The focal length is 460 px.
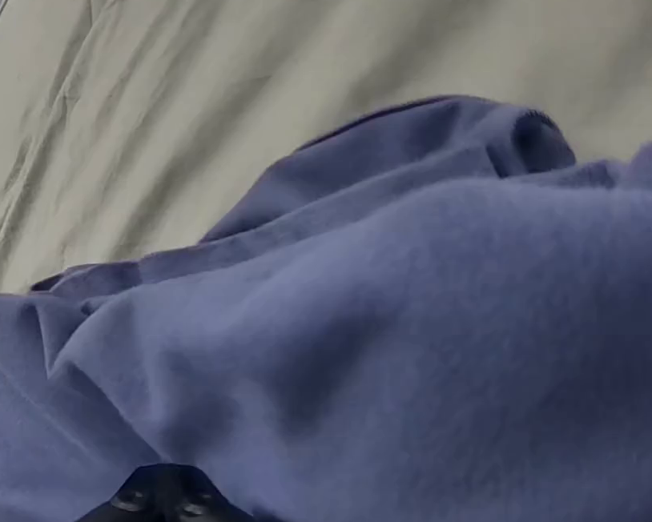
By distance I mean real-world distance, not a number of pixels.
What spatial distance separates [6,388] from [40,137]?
213 millimetres

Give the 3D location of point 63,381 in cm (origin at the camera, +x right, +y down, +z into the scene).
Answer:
(-7.3, 3.5, 11.1)

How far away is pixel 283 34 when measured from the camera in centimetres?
13.3

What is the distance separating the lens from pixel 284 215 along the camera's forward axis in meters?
0.11

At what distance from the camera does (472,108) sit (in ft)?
0.30

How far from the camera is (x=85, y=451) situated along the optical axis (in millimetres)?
108

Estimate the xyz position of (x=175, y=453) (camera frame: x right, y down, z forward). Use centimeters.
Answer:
(-3.3, 4.5, 9.6)

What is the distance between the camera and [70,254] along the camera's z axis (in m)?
0.20

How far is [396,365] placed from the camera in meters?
0.08

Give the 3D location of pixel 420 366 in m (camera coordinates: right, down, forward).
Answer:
(0.016, 0.017, 0.076)

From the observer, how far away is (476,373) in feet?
0.24

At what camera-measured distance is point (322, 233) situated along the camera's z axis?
10.0 cm

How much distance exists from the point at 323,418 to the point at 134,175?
13.3 cm

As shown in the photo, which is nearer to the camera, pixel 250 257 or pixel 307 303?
pixel 307 303

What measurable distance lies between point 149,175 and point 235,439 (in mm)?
114

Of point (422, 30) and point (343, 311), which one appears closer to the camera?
point (343, 311)

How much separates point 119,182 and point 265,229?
102 millimetres

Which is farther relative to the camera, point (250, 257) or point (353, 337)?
point (250, 257)

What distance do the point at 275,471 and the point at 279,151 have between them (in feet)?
0.27

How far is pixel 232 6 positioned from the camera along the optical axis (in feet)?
0.50
